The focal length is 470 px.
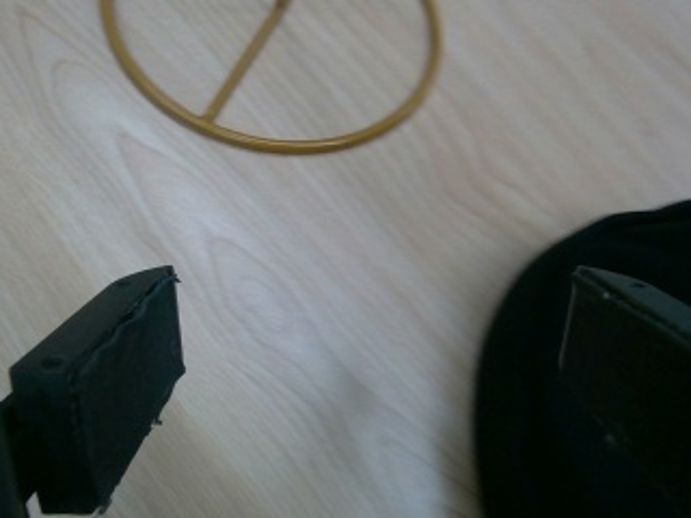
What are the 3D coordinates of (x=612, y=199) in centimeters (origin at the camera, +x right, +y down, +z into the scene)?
(12.9, -2.9, 23.0)

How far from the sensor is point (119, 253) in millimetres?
171

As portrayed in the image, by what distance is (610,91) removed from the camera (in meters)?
0.25

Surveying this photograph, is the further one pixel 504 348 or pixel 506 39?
pixel 506 39

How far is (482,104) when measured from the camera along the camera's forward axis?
0.758 ft

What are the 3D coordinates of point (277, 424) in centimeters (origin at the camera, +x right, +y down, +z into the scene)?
(-2.4, 5.8, 16.4)

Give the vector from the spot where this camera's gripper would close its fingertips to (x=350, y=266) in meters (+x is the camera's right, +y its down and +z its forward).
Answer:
(-0.003, -0.003, 0.076)

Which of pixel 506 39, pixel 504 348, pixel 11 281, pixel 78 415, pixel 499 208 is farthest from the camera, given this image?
pixel 506 39

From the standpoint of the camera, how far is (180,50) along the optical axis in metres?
0.20

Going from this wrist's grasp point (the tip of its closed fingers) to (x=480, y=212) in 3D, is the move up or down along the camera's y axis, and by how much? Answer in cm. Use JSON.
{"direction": "up", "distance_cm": 2.7}

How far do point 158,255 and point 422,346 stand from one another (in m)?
0.11

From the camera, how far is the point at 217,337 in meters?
0.17

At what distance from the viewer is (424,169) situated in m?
0.21

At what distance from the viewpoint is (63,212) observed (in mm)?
172

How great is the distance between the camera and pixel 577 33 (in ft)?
0.86

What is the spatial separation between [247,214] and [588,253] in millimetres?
148

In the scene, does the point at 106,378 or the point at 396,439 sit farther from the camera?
the point at 396,439

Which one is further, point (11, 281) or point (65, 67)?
point (65, 67)

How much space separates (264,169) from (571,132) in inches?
6.12

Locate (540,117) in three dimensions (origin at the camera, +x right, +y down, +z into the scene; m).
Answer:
(0.097, -0.071, 0.236)

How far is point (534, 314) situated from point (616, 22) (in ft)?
0.64

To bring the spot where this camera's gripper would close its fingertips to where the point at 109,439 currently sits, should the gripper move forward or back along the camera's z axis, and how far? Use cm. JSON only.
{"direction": "back", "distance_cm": 4.5}

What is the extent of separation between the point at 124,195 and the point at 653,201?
0.800 feet

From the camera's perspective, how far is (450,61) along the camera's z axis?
235 millimetres

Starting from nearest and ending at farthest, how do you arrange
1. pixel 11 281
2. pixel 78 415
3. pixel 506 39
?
1. pixel 78 415
2. pixel 11 281
3. pixel 506 39

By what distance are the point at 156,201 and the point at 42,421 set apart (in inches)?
5.21

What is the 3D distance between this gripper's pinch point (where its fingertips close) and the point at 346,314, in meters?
0.07
